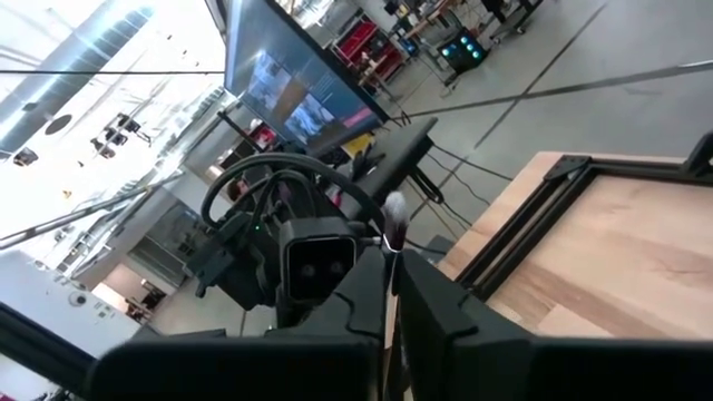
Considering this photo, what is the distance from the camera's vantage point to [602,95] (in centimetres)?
227.3

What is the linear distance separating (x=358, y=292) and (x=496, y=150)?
293.9 cm

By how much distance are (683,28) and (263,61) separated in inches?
102.05

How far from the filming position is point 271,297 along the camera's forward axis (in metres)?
0.274

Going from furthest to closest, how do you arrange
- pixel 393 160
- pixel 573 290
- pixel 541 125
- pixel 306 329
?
pixel 541 125 → pixel 393 160 → pixel 573 290 → pixel 306 329

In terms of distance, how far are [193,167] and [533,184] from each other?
455.3 centimetres

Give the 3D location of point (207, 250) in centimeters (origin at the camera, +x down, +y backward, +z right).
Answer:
(3.6, -26.8, -11.1)

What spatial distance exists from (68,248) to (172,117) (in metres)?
1.823

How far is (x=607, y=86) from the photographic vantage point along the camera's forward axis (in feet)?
7.520

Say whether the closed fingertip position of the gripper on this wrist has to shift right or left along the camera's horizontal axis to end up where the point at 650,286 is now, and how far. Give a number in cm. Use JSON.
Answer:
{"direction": "right", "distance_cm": 33.2}

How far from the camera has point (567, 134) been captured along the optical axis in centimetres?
224.7

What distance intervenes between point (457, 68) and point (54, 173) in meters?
4.764

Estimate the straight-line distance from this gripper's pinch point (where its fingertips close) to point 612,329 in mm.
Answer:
440

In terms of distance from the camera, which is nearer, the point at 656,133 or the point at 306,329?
the point at 306,329

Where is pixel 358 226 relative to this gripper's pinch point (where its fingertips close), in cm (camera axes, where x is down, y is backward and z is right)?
(-0.2, -13.0, -0.9)

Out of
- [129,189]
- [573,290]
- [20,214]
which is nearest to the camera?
[573,290]

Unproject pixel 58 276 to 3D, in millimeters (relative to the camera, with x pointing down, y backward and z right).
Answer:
(712, -3421, -2850)

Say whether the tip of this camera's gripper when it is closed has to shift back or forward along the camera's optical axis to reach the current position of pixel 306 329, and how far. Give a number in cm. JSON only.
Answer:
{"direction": "back", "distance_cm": 4.7}

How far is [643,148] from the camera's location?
1.730m

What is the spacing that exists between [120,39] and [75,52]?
1.188 feet

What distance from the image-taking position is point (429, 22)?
4783 millimetres

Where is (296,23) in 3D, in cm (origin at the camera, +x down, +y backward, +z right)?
(-36.3, -73.1, -12.1)

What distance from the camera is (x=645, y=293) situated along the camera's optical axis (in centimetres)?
41.6

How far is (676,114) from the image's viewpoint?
1727 mm

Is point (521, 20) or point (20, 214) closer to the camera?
point (20, 214)

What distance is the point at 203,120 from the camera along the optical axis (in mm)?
4506

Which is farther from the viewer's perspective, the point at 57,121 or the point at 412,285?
the point at 57,121
